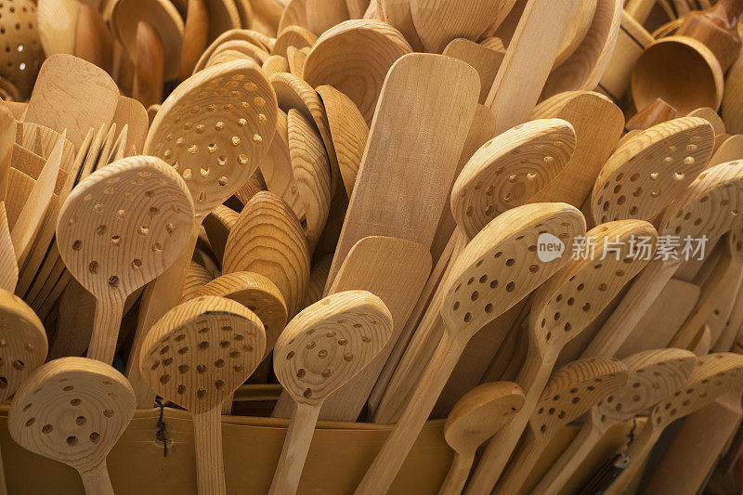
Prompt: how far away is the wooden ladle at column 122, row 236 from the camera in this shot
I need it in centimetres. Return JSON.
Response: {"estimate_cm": 62.1}

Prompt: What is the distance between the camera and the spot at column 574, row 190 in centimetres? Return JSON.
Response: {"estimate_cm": 79.6}

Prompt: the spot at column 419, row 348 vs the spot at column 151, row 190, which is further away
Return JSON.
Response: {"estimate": "spot at column 419, row 348"}

